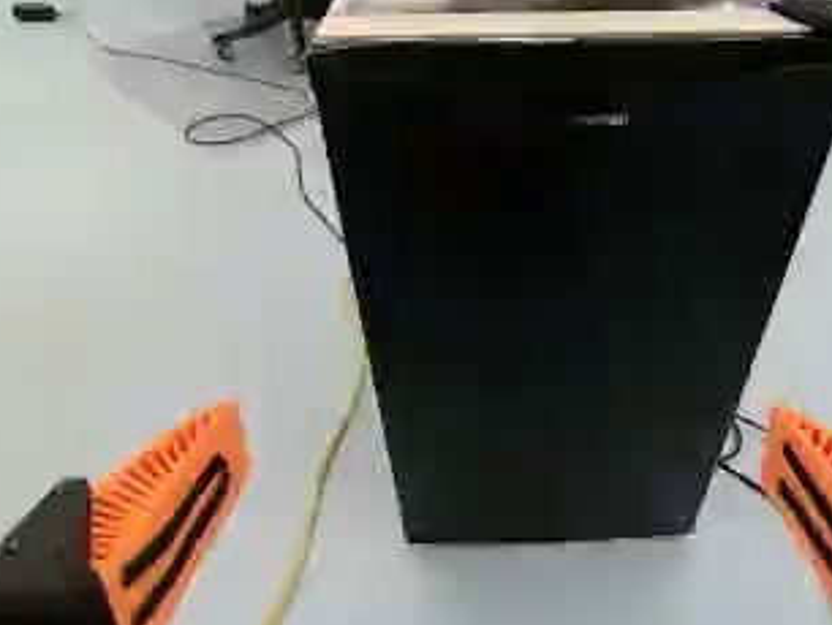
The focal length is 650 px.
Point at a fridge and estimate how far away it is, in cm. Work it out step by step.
Position in the image: (588, 283)
Edge pixels: (342, 242), (807, 218)
Apparent size = sqrt((807 - 342)**2 + (242 - 218)**2) = 466 px
Real size ~ 45.6 cm
Distance = focal length * real size / apparent size = 650 * 45.6 / 466 = 63.6 cm
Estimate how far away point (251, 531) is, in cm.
103.9
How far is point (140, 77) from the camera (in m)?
2.428
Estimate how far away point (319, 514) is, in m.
1.060
